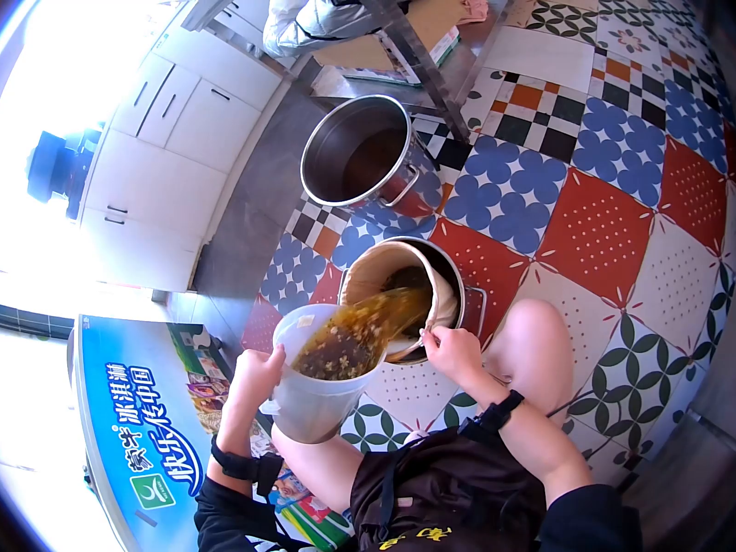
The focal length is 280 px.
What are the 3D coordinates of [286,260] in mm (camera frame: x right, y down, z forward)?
(-340, -64, 1146)

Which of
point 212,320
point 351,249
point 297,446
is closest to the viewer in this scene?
point 297,446

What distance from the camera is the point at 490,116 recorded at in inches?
29.30

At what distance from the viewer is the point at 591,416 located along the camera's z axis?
0.50 m

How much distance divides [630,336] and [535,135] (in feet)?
2.08

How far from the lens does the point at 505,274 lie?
0.69m

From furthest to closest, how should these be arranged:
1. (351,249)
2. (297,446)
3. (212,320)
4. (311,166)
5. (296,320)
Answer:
(212,320) > (351,249) > (311,166) > (297,446) > (296,320)

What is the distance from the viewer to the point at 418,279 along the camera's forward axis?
2.276 feet

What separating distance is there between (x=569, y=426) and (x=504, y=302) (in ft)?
1.31

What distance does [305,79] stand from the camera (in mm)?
1324

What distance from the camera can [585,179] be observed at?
58.0 centimetres

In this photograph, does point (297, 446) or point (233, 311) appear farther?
point (233, 311)

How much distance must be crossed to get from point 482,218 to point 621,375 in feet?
1.97

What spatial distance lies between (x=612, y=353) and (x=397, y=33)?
0.89 meters

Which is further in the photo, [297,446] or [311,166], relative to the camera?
[311,166]

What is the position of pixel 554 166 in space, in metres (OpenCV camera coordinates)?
(0.531, -0.307, 0.631)

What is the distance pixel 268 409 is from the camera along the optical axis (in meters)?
0.44

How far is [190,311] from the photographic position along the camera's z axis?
5.590 feet

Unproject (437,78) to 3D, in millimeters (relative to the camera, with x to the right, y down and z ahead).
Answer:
(152, -440, 503)

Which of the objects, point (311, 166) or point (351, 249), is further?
point (351, 249)

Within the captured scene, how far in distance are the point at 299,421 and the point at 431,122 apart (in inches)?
38.07

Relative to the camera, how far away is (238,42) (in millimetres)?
670

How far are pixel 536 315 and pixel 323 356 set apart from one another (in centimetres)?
40.1
